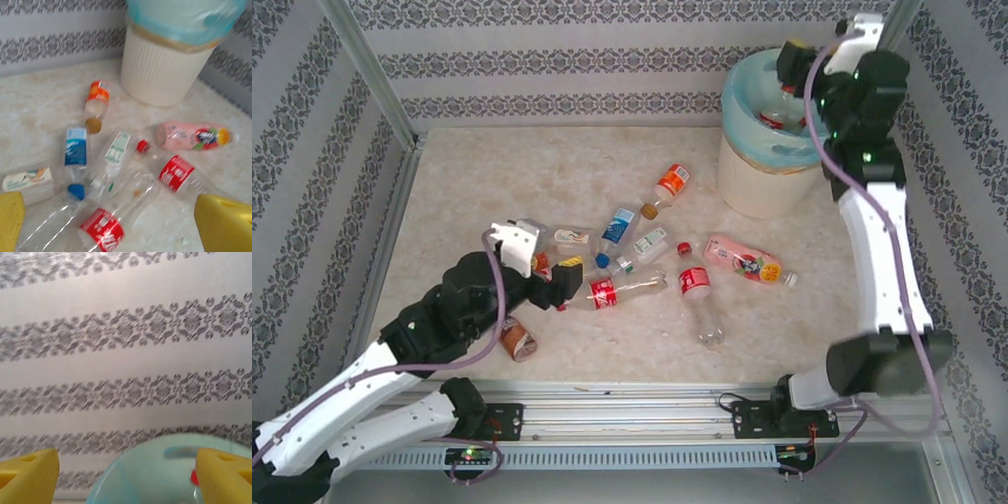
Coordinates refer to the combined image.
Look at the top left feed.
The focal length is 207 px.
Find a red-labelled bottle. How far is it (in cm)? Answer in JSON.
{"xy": [101, 229], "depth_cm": 30.1}
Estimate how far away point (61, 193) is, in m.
0.36
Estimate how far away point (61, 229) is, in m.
0.35
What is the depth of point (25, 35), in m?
0.58
